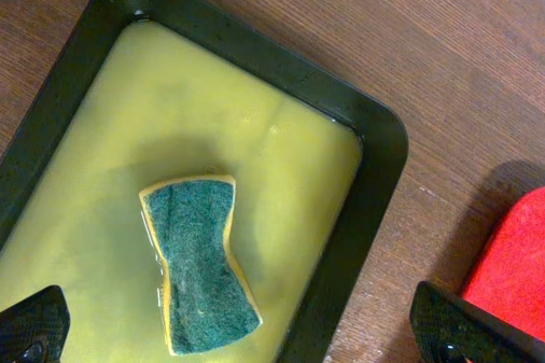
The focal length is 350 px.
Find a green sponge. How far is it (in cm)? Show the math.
Position in the image: (211, 315)
Endpoints: (184, 178), (216, 347)
Span in pixels = sqrt((216 - 184)**2 + (347 - 178)**2) = 172 px
True span ~ 9.2 cm
Depth = focal length * true span / span in pixels = 350 * 9.2 / 172 = 18.7 cm
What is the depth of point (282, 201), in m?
0.23
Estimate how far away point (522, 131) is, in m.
0.27
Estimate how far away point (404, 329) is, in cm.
24.3
